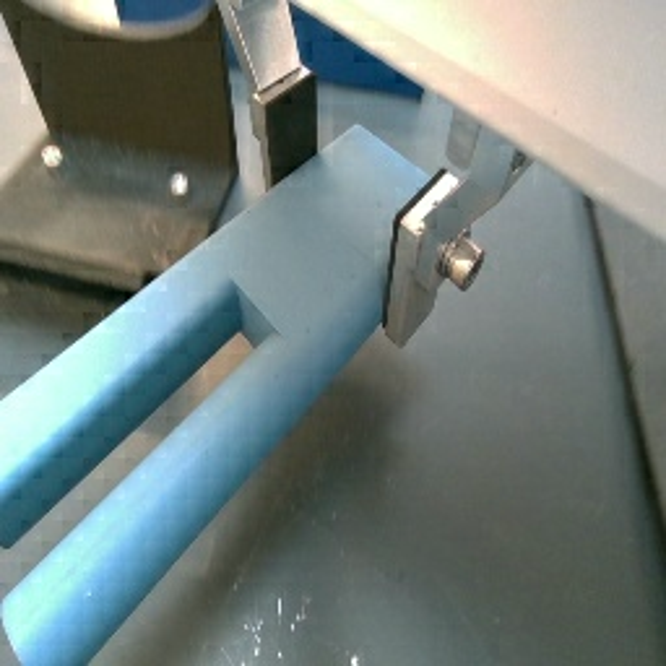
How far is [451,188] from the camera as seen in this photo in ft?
0.351

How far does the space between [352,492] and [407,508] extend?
0.069ft

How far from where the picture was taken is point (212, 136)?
22.5 cm

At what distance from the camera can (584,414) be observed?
0.177 m

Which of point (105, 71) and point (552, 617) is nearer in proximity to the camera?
point (552, 617)

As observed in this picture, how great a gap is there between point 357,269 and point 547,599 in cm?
10.9

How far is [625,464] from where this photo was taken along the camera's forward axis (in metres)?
0.166

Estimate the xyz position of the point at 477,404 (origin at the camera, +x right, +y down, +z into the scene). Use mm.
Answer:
(66, 23, 177)

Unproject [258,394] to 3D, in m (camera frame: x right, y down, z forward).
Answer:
(-0.018, 0.012, 0.110)

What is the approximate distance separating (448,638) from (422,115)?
245mm

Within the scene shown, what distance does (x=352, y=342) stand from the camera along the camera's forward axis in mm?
127

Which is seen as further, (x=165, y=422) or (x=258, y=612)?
(x=165, y=422)

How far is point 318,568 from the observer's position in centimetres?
14.2

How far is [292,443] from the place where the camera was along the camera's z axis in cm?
16.4

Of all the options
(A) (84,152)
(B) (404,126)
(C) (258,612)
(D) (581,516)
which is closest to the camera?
(C) (258,612)

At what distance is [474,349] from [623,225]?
104 mm

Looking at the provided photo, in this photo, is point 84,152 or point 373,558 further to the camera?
point 84,152

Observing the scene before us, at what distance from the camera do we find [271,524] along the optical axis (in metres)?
0.149

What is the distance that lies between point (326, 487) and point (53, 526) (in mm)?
99

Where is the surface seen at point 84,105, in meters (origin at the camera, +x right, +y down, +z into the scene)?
(-0.137, -0.097, 0.229)

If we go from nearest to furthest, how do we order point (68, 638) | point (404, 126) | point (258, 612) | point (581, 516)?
point (68, 638) < point (258, 612) < point (581, 516) < point (404, 126)

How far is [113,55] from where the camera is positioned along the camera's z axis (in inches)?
8.20

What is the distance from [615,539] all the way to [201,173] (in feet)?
0.771
